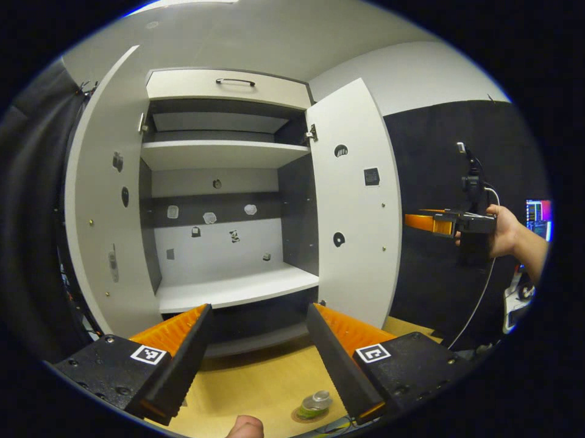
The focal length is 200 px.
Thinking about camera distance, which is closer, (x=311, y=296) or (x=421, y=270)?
(x=311, y=296)

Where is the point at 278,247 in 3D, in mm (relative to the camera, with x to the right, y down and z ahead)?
(-56, 133, 778)

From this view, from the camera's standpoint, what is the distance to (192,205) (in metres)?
0.60

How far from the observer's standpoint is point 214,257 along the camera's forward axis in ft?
2.10

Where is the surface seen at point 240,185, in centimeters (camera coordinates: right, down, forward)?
(-19.0, -14.1, 69.1)

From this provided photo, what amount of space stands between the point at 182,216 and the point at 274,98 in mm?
525

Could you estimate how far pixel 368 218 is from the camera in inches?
15.60

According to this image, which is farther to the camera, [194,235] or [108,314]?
[194,235]

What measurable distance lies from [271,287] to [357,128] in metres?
0.52

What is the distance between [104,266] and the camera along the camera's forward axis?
0.431 feet

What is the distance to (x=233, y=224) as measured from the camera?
2.219ft

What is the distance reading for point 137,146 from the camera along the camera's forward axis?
281mm

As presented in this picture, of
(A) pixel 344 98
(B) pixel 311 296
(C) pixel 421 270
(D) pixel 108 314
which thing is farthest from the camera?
(C) pixel 421 270

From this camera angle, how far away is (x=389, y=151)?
333mm

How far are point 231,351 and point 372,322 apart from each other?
384 millimetres

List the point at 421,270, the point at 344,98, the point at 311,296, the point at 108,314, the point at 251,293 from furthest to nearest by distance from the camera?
the point at 421,270, the point at 311,296, the point at 251,293, the point at 344,98, the point at 108,314

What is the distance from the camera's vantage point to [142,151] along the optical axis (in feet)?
1.12

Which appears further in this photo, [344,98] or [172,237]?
[172,237]

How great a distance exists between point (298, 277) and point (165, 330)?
543 mm

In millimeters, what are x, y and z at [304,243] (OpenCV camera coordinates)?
(41, 92, 641)

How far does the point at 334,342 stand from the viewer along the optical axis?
3.48 inches

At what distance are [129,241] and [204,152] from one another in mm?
338

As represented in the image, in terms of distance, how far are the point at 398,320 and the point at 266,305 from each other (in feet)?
1.96
